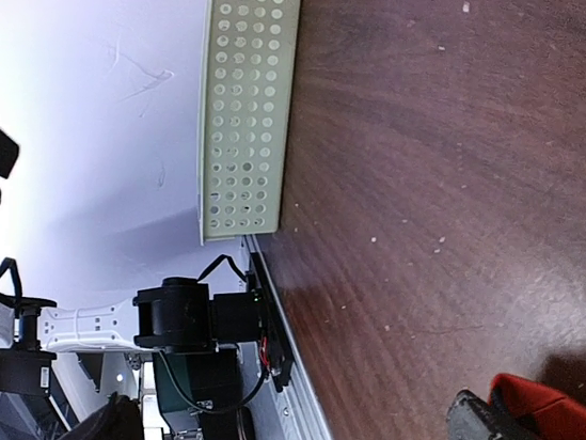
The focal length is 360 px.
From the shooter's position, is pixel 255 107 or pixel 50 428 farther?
pixel 50 428

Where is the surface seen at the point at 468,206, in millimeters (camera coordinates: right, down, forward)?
(65, -5, 125)

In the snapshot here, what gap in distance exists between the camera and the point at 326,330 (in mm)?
264

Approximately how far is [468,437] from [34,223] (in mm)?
650

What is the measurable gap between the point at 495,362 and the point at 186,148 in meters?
0.511

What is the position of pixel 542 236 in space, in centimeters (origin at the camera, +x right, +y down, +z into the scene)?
(7.6, 0.5, 9.2)

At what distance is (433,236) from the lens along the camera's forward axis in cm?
14.6

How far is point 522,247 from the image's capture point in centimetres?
10.0

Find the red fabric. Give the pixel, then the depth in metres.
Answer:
[557,421], 0.072 metres

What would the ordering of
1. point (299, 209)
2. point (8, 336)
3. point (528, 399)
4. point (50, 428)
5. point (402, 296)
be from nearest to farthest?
point (528, 399) → point (402, 296) → point (299, 209) → point (8, 336) → point (50, 428)

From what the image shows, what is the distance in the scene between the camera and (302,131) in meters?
0.308

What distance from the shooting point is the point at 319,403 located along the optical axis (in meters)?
0.279

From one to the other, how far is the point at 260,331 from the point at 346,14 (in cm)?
34.4

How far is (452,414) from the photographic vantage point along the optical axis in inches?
3.51

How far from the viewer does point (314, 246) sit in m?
0.288

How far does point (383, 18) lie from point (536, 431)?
19.6cm

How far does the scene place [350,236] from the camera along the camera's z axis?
224 mm

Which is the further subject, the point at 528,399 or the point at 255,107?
the point at 255,107
